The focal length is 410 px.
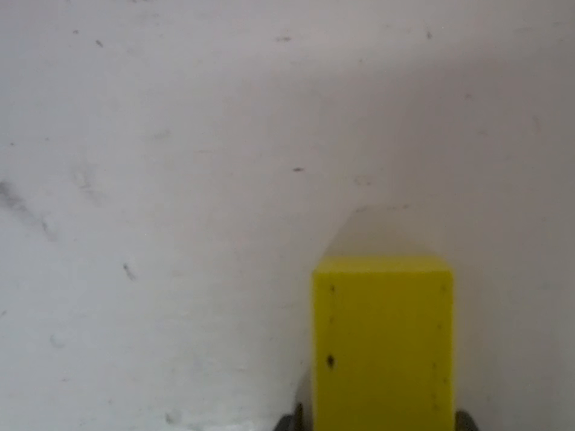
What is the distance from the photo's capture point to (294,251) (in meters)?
0.089

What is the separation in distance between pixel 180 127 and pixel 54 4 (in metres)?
0.033

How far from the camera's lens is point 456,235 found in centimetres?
8.2

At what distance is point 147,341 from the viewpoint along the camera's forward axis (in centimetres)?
9.7

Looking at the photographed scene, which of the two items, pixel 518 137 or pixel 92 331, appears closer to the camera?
pixel 518 137

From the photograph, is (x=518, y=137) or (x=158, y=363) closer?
(x=518, y=137)

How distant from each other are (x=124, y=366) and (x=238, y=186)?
4.5cm

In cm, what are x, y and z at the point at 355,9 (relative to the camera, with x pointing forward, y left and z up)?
(8.0, -1.4, 3.9)

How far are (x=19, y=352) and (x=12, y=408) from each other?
12 millimetres

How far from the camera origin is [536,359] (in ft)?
0.267

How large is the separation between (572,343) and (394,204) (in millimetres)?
48

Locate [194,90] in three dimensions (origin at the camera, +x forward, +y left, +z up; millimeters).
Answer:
(88, 18, 24)

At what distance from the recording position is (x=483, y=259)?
8.1 centimetres

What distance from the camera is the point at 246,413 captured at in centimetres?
9.6

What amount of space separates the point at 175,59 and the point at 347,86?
35 mm

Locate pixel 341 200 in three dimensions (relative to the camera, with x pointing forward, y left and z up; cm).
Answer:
(8.6, -1.2, 0.3)

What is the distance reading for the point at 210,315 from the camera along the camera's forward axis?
3.70 inches

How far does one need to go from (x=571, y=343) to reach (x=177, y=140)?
0.093m

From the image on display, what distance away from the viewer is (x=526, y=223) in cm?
7.8

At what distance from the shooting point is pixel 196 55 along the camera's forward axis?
0.087 m
